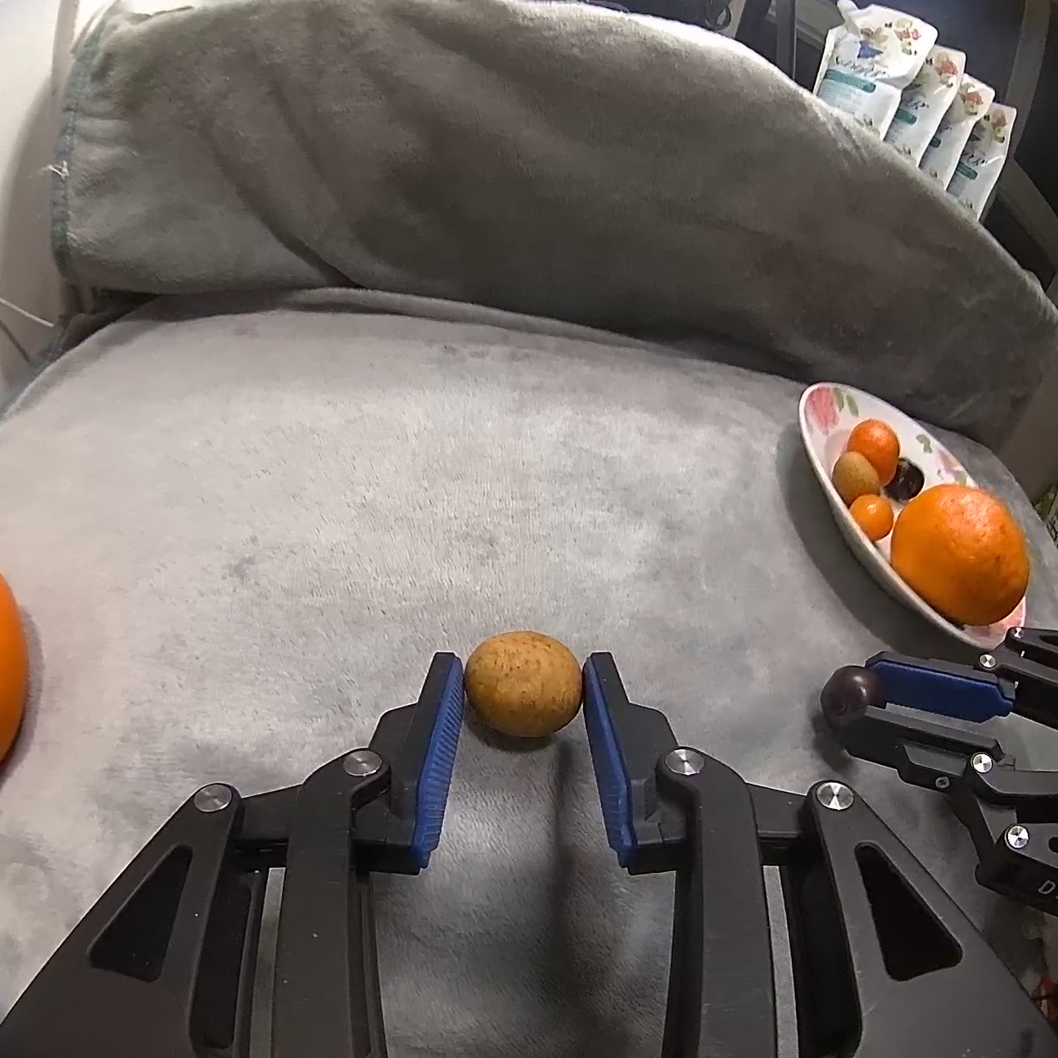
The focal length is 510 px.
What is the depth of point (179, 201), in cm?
17.3
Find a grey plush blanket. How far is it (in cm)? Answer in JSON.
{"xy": [239, 513], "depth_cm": 15.3}
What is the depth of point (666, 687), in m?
0.14
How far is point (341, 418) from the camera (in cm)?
19.0
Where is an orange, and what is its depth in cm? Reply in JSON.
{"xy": [871, 438], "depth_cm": 21.6}
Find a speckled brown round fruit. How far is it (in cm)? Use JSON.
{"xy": [522, 679], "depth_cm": 11.1}
